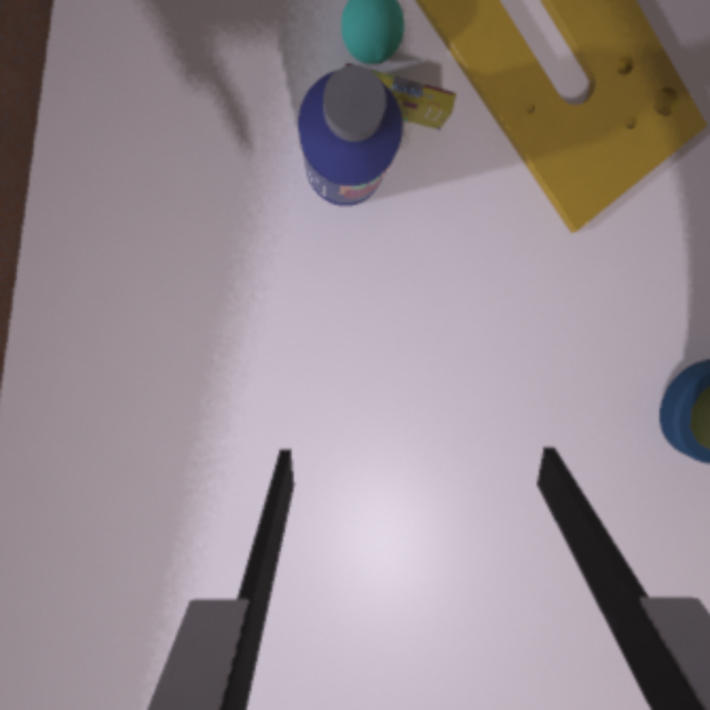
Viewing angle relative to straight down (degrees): 10°
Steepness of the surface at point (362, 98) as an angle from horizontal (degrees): 0°
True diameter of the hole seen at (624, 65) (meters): 0.013 m
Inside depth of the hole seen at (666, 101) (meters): 0.007 m
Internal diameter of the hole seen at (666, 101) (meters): 0.020 m
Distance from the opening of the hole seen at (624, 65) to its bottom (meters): 0.008 m
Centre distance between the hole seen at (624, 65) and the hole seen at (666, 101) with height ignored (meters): 0.043 m
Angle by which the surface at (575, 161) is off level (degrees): 0°
